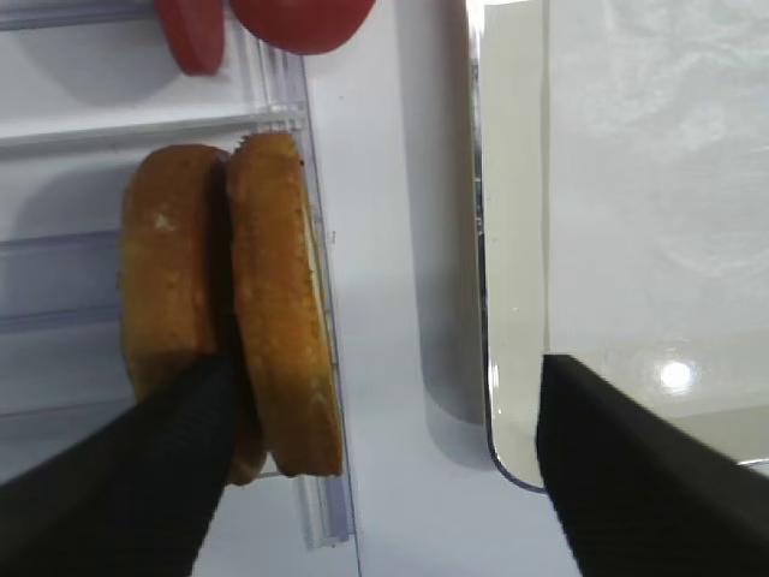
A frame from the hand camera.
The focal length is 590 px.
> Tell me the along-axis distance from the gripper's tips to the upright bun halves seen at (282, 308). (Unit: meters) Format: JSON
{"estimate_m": 0.012}
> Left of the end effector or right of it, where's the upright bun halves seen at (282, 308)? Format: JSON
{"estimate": "left"}
